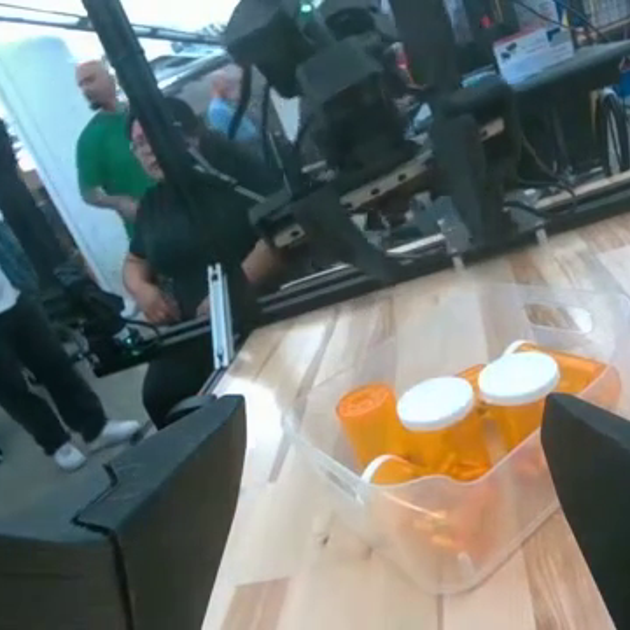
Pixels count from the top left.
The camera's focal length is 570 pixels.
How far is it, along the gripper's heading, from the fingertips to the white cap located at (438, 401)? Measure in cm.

Around 18.8 centimetres forward.

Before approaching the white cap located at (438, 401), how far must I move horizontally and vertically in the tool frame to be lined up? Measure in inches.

Shift 1.7 inches right and 3.9 inches down.

